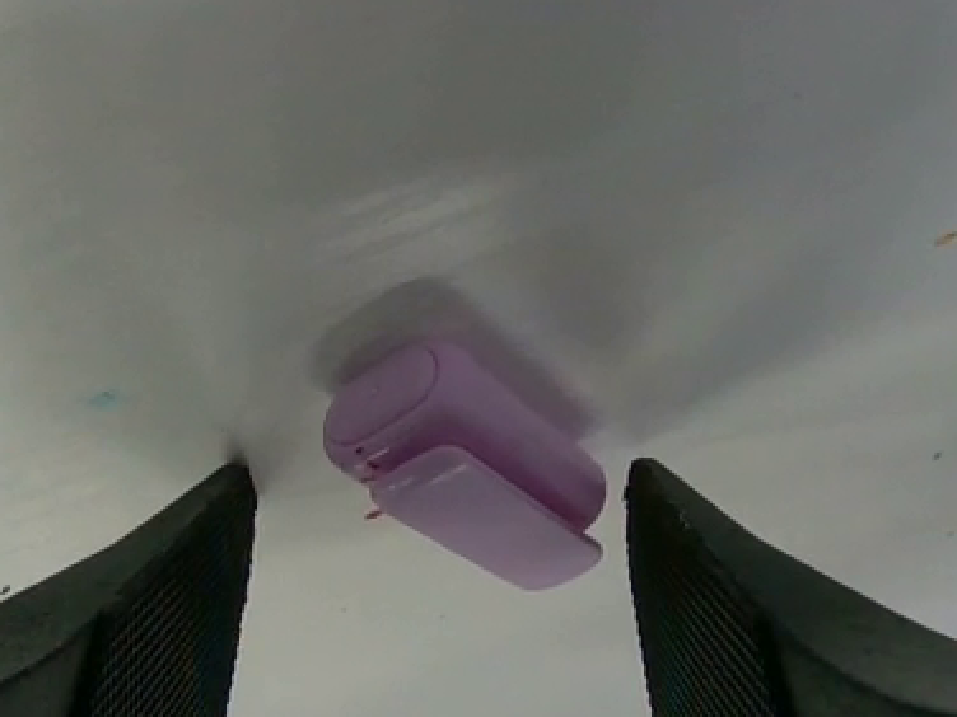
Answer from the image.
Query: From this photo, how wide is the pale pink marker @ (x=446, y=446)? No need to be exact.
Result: 0.02 m
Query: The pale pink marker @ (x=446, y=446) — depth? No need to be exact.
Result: 0.12 m
